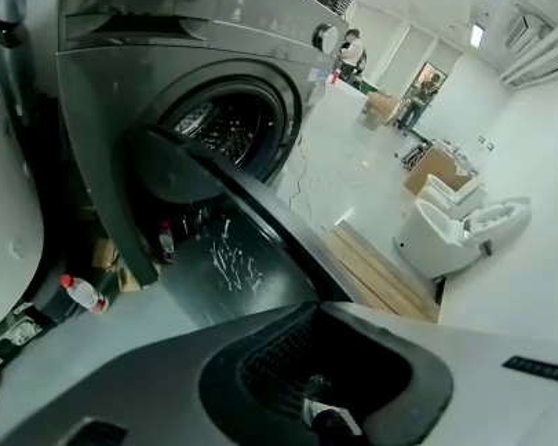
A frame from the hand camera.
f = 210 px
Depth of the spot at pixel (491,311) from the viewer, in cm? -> 74.4 centimetres
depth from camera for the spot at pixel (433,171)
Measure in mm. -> 2001 millimetres
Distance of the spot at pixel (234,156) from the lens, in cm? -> 65.7 centimetres
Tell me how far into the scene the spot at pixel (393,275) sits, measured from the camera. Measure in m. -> 1.261 metres
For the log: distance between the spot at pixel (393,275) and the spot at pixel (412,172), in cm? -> 165.2 centimetres
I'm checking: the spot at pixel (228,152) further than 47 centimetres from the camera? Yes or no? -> yes
